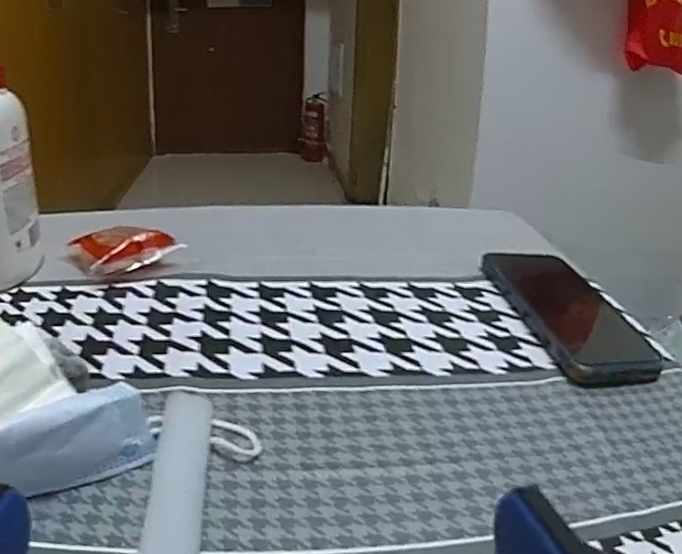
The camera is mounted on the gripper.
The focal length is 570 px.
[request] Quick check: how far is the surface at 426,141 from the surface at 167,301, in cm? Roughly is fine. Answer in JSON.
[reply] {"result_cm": 146}
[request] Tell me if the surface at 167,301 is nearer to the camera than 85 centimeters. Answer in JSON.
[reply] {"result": true}
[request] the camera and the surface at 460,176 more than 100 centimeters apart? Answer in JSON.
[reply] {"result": true}
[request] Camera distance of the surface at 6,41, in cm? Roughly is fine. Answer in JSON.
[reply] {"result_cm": 134}
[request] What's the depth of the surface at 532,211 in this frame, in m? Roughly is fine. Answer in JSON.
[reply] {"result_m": 1.40}
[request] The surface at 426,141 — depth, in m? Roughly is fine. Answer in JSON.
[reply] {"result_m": 1.70}
